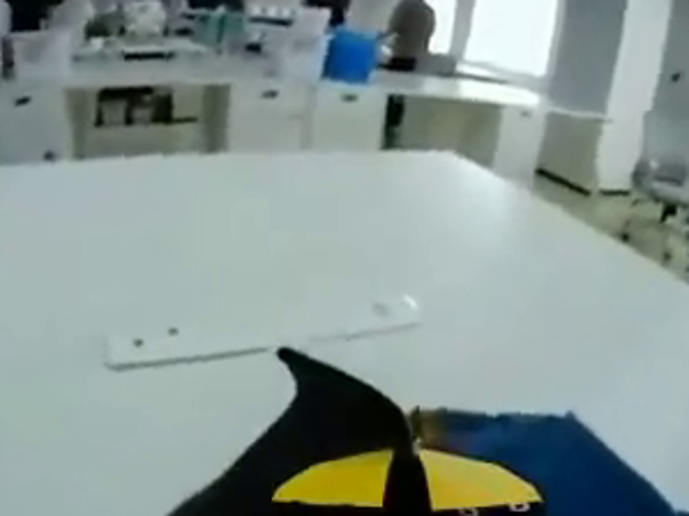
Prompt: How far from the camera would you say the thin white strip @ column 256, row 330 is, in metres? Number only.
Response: 0.423

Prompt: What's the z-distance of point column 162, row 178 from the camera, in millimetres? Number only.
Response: 748

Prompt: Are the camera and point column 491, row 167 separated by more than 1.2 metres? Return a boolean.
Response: true

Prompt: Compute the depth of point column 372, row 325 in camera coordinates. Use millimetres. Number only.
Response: 447

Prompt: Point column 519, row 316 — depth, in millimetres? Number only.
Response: 485

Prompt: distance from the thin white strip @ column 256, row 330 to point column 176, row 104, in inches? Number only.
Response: 177.4

